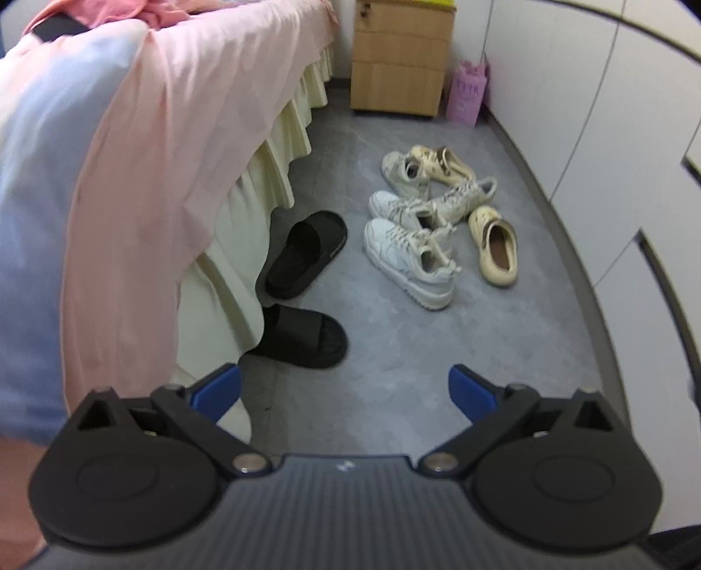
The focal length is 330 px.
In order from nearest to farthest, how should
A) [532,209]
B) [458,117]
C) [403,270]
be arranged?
[403,270], [532,209], [458,117]

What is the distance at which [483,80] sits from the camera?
1177 mm

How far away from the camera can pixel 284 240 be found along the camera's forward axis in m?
0.84

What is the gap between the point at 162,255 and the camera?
0.27 metres

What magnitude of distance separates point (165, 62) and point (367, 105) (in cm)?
120.6

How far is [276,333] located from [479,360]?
43.3cm

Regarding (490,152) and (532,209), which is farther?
(490,152)

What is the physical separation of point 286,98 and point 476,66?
118.2 cm

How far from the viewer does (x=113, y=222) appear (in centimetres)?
20.3

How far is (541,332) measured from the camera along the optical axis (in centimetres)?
70.4

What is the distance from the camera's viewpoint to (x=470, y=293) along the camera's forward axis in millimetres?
766

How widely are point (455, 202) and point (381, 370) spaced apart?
20.59 inches

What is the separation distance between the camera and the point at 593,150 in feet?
2.05

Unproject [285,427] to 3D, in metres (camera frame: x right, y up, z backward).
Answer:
(-0.115, -0.254, -0.566)

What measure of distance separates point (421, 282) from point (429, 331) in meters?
0.11

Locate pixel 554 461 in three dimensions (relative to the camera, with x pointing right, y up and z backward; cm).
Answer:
(4.4, -3.6, -5.2)

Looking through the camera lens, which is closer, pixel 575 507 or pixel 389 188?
pixel 575 507

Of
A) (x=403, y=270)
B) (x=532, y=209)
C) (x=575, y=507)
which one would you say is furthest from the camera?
(x=532, y=209)

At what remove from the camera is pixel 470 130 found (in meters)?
1.33

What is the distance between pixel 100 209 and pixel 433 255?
643 mm

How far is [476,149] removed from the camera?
1222 millimetres

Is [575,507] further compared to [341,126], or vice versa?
[341,126]

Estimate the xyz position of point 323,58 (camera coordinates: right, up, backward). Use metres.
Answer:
(-0.094, 0.923, -1.043)
